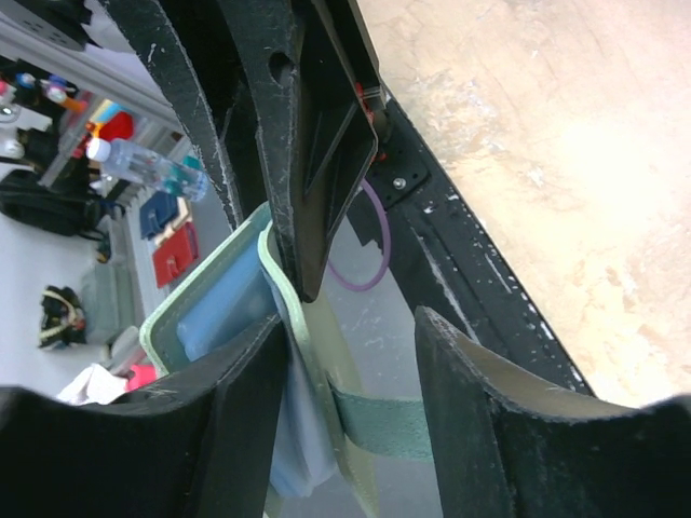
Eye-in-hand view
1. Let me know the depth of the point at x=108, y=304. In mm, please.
Around 2285 millimeters
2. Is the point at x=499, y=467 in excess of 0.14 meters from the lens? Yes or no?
No
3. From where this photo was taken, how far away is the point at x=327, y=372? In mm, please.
Around 140 millimeters
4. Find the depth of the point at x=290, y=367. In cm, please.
Around 13.1 centimeters
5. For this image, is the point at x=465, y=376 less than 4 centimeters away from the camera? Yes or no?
No
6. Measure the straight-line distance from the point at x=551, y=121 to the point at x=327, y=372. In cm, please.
Around 38.3 centimeters
